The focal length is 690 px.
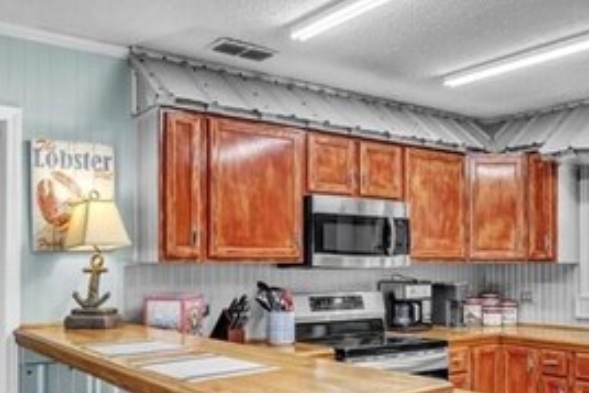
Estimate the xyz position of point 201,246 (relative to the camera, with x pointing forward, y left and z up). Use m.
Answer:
(3.88, 0.51, -0.29)

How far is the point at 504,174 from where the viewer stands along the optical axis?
5212 mm

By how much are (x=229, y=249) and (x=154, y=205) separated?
0.48m

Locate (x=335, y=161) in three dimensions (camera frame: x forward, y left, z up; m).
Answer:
(4.53, -0.27, 0.22)

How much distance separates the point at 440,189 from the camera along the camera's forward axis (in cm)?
506

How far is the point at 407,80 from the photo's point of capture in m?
4.46

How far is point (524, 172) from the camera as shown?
5212 mm

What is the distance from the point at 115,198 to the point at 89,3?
1.06 m

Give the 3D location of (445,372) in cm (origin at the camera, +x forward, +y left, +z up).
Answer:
(439, -99, -116)

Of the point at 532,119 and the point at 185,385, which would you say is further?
the point at 532,119

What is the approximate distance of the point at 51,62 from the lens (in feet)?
12.5

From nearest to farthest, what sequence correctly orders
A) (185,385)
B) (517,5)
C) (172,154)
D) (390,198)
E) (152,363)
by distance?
(185,385) → (152,363) → (517,5) → (172,154) → (390,198)

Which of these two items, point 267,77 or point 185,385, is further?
point 267,77

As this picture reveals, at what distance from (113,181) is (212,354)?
5.75 feet

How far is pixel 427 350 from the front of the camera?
4320mm

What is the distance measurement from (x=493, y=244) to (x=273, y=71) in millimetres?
2120

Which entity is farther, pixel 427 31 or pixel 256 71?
pixel 256 71

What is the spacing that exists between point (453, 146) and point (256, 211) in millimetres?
1779

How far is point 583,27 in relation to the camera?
3422mm

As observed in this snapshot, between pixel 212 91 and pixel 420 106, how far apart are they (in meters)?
1.85

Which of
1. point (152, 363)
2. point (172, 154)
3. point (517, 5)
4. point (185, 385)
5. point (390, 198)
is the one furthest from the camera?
point (390, 198)

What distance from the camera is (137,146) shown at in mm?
4015

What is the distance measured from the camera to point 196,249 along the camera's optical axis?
386 cm
